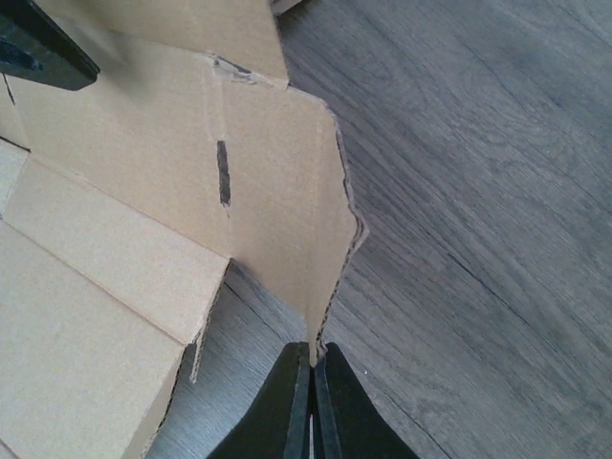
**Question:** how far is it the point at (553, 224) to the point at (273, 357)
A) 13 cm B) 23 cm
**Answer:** B)

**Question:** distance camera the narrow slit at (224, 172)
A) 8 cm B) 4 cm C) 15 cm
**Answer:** C)

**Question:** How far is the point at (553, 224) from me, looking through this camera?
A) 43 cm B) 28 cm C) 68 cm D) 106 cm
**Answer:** B)

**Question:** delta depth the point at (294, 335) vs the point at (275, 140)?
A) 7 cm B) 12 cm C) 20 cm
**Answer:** B)

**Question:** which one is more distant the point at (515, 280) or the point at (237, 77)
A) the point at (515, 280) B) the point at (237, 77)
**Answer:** A)

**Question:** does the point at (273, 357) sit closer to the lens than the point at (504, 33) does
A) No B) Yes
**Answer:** B)

